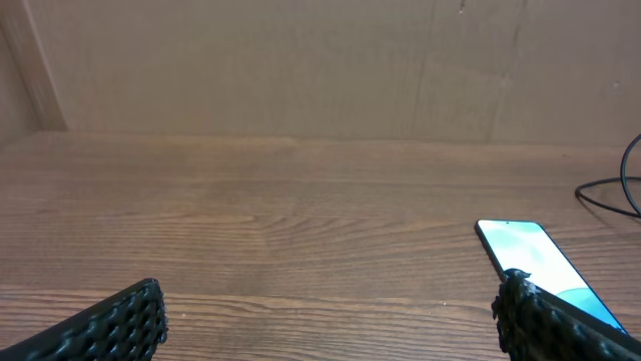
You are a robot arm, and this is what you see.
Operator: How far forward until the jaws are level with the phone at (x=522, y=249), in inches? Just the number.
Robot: 8
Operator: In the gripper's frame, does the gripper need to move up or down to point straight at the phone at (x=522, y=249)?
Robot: down
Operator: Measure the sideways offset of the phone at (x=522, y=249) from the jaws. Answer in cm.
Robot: right: 22
